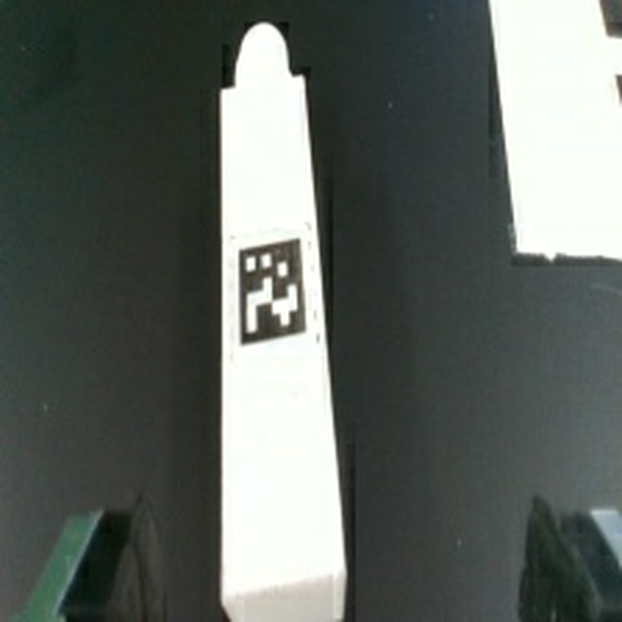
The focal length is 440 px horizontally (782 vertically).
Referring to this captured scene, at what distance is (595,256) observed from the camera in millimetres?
169

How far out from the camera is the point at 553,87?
7.75 inches

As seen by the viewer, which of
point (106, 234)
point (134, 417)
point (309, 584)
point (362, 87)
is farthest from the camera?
point (362, 87)

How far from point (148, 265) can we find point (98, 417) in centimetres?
3.8

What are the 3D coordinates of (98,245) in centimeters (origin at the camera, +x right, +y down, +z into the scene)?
(-8.8, -1.4, 18.0)

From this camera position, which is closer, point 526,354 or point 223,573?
point 223,573

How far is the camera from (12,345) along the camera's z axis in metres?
0.166

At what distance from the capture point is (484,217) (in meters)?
0.177

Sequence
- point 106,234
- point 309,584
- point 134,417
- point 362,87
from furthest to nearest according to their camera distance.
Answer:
point 362,87
point 106,234
point 134,417
point 309,584

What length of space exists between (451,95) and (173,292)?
0.130 meters

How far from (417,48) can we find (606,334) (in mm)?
106

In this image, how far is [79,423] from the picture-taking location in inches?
6.12

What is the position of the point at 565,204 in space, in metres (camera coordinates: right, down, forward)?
(0.100, -0.023, 0.177)

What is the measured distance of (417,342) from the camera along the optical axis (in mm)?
160

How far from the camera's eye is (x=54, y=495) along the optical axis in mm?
148

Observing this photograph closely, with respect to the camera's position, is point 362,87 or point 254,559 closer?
point 254,559

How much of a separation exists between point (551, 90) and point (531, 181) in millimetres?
34

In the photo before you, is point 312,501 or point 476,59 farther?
point 476,59

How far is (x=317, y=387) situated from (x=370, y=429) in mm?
36

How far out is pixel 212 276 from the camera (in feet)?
0.567

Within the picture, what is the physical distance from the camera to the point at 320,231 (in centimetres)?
17.7

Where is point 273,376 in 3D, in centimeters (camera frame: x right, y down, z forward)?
(-1.2, 1.1, 12.4)

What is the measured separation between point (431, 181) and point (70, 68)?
6.85 inches
